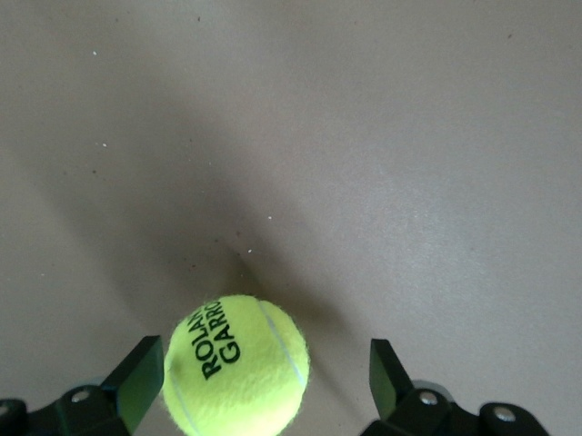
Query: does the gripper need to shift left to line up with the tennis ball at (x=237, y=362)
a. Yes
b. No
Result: a
